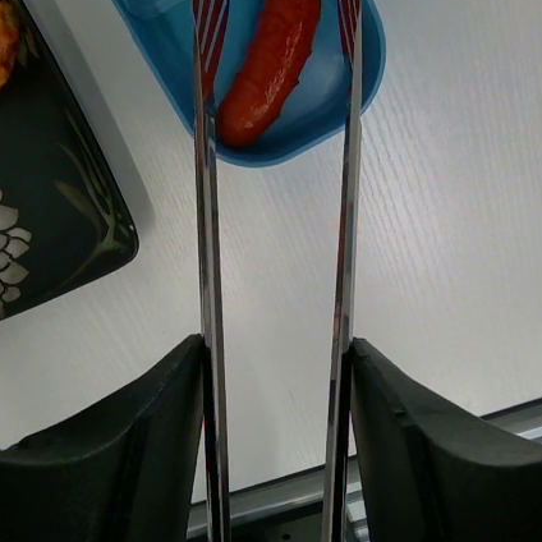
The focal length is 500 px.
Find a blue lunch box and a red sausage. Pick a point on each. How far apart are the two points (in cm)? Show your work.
Blue lunch box: pixel (317, 118), depth ≈ 26.5 cm
Red sausage: pixel (272, 54), depth ≈ 23.7 cm
Offset in the image plane ≈ 3.2 cm
Depth offset = 26.5 − 23.7 = 2.8 cm
Distance = √(offset in the image plane² + depth offset²) = √(3.2² + 2.8²) = 4.3 cm
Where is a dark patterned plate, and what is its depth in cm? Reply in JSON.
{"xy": [42, 201], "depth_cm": 27.8}
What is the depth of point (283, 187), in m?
0.291
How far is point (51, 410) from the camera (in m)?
0.344
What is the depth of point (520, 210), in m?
0.301
